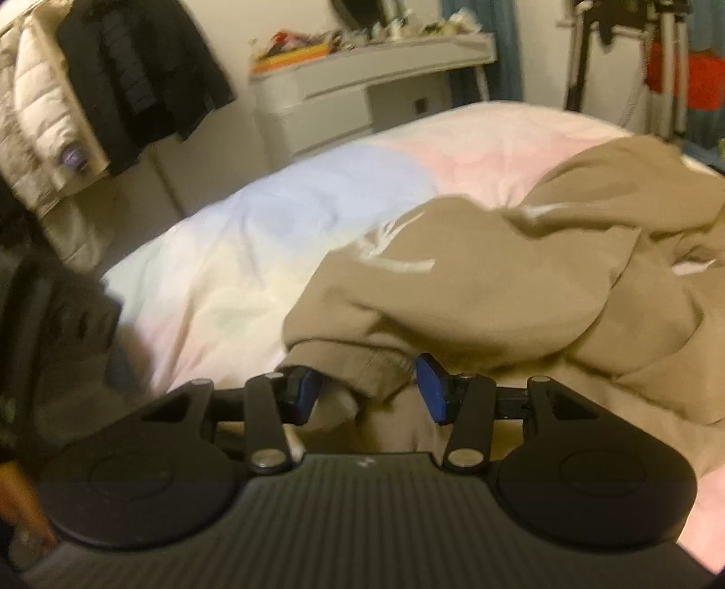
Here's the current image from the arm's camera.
Please compute the straight-line distance between the surface at 383,70 and the surface at 248,158. I need it in inches. Number only. 26.3
distance from camera to the surface at 403,372? I need it in inches. Number only. 6.0
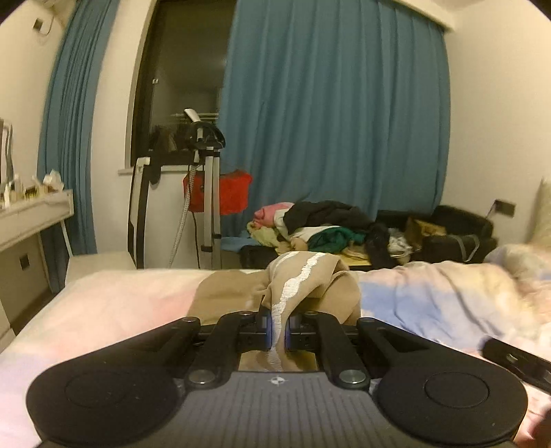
Please compute the straight-line distance between the surface at 206,423 and the surface at 398,203. I need it in inches. Number only. 76.7
distance from camera to the surface at 407,87? I need it in inches. Number only. 59.1
